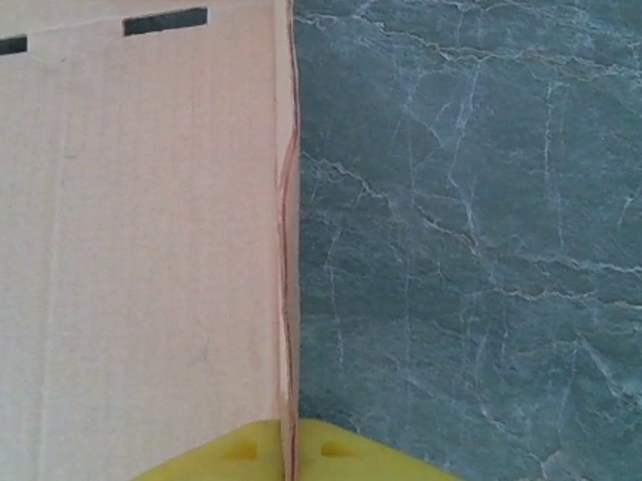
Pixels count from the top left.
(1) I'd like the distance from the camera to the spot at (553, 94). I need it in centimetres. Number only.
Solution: 17.1
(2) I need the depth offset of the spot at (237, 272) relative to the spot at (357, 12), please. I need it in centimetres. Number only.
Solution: -5.0
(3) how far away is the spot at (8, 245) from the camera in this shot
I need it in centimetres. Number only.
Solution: 13.1
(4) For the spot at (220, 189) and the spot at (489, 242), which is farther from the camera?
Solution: spot at (489, 242)
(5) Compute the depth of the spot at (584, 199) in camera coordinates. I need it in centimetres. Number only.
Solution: 16.0
